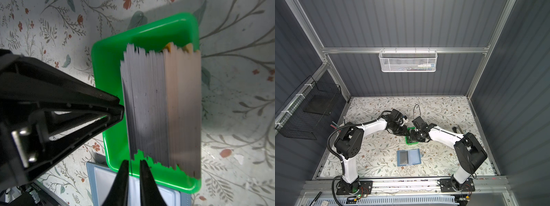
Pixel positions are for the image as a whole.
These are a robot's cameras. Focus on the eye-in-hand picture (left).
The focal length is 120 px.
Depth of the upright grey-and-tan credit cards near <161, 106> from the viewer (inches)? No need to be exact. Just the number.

3

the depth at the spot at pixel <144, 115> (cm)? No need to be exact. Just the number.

9

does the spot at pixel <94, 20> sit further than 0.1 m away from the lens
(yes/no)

yes

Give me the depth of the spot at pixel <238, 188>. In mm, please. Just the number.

120

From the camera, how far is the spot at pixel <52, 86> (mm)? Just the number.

71

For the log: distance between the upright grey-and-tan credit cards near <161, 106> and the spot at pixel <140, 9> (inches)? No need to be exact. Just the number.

4

